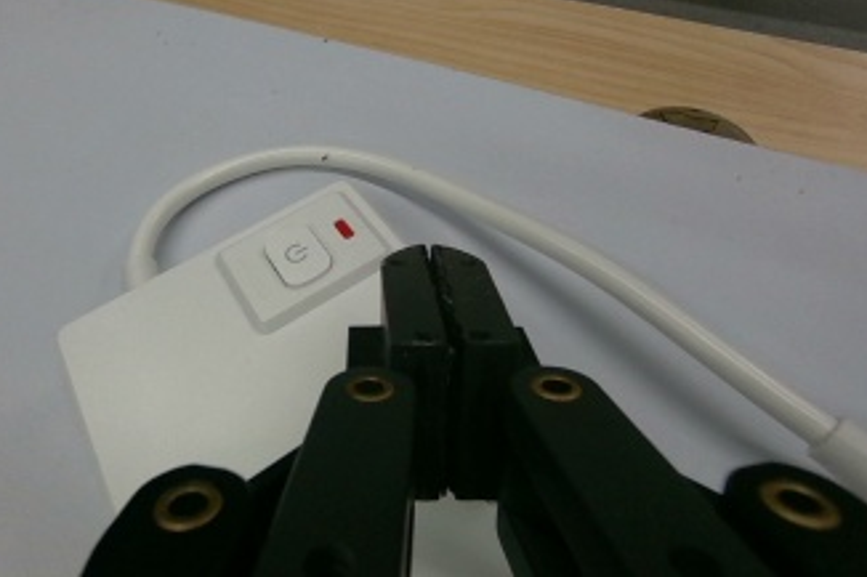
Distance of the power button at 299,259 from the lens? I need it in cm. It's about 14.4 centimetres away.
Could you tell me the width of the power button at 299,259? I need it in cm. Around 1.2 centimetres, I'd say.
